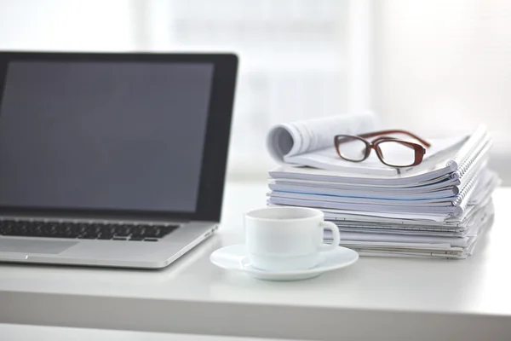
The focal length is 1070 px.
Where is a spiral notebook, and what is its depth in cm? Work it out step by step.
Position in the image: (412, 175)
Edges: (272, 178), (487, 156)
Size in pixels = √((487 − 272)² + (178 − 156)²) = 216 px
Real size ≈ 25.4 cm
Distance from the camera = focal length × real size ÷ size in pixels = 1070 × 25.4 ÷ 216 = 125.8 cm
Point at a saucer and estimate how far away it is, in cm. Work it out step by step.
Position in the image: (244, 264)
Edges: (209, 259), (353, 262)
Size in pixels = √((353 − 209)² + (262 − 259)²) = 144 px
Real size ≈ 15.9 cm
Distance from the camera = focal length × real size ÷ size in pixels = 1070 × 15.9 ÷ 144 = 118.1 cm
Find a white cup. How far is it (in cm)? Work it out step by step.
Position in the image: (287, 238)
Edges: (245, 239), (339, 236)
Size in pixels = √((339 − 245)² + (239 − 236)²) = 94 px
Real size ≈ 10.0 cm
Distance from the camera = focal length × real size ÷ size in pixels = 1070 × 10.0 ÷ 94 = 113.8 cm
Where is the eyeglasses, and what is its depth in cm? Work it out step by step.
Position in the image: (381, 147)
Edges: (335, 145), (425, 151)
Size in pixels = √((425 − 335)² + (151 − 145)²) = 90 px
Real size ≈ 11.6 cm
Distance from the camera = focal length × real size ÷ size in pixels = 1070 × 11.6 ÷ 90 = 137.9 cm
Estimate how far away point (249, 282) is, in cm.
115.4
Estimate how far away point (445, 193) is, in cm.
121.8
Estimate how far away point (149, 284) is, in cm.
114.9
